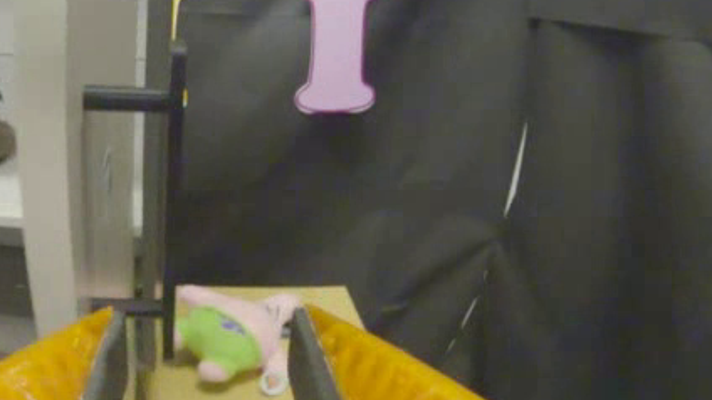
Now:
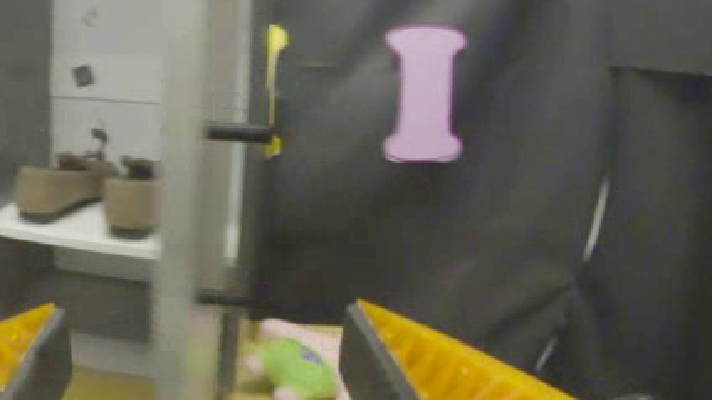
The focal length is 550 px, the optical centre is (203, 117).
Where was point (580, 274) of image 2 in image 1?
[502, 229]
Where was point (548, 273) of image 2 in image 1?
[468, 227]
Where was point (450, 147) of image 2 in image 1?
[364, 97]
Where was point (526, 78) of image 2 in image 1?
[442, 29]
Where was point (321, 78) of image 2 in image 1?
[228, 25]
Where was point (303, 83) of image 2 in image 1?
[208, 30]
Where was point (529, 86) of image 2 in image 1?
[445, 37]
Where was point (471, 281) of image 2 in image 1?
[388, 236]
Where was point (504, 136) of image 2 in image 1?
[420, 87]
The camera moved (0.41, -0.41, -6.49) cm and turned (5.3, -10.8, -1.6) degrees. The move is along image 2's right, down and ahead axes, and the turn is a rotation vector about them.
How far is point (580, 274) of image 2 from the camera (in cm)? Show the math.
In image 1: (502, 229)
Lens distortion: too large to triangulate
Estimated depth: about 98.9 cm
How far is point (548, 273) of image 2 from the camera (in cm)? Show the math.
In image 1: (468, 227)
Lens distortion: too large to triangulate
Estimated depth: about 101.9 cm
